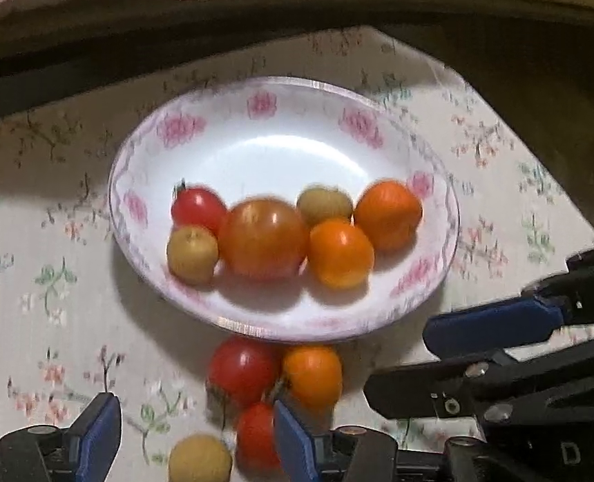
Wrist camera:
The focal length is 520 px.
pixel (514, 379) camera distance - 0.115 meters
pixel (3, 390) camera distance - 0.203 meters
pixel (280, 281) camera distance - 0.255 meters
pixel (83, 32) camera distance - 0.296 meters
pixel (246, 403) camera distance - 0.205 meters
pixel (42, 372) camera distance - 0.213 meters
